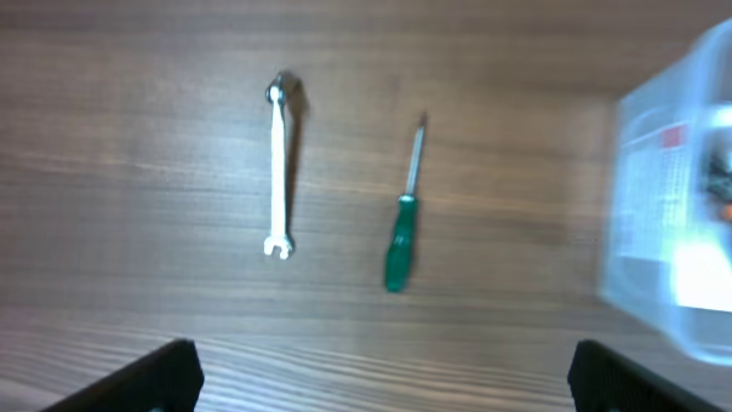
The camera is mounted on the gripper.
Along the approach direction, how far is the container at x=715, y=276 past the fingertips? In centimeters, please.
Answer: 18.1 centimeters
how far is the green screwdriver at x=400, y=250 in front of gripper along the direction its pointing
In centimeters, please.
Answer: 18.2 centimeters
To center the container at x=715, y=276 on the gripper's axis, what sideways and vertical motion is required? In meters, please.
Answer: 0.253 meters right, 0.100 meters down
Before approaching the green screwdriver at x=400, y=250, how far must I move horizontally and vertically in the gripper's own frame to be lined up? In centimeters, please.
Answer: 0.9 centimeters right, 7.7 centimeters down
